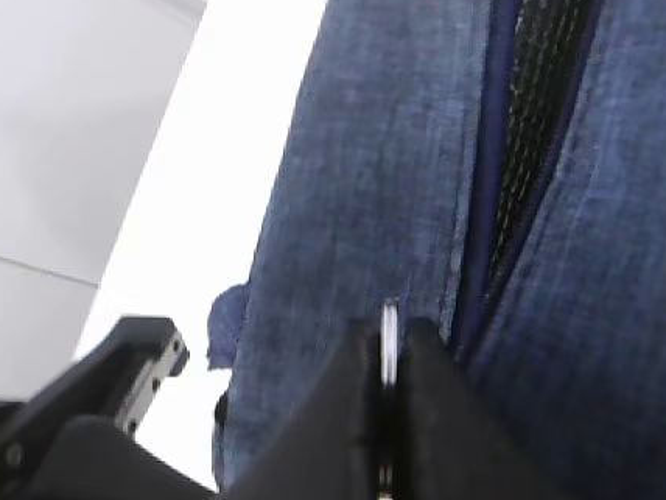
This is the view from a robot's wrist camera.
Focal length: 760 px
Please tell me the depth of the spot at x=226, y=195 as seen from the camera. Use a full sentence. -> In this image, the depth of the spot at x=226, y=195 is roughly 618 millimeters.
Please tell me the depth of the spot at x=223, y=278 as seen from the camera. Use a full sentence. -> In this image, the depth of the spot at x=223, y=278 is roughly 581 millimeters.
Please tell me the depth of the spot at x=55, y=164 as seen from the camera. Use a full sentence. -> In this image, the depth of the spot at x=55, y=164 is roughly 1089 millimeters.
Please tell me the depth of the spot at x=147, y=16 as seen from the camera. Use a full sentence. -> In this image, the depth of the spot at x=147, y=16 is roughly 1104 millimeters.
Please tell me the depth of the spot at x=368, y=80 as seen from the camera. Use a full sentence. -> In this image, the depth of the spot at x=368, y=80 is roughly 142 millimeters.
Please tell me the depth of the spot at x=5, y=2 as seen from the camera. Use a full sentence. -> In this image, the depth of the spot at x=5, y=2 is roughly 1007 millimeters.
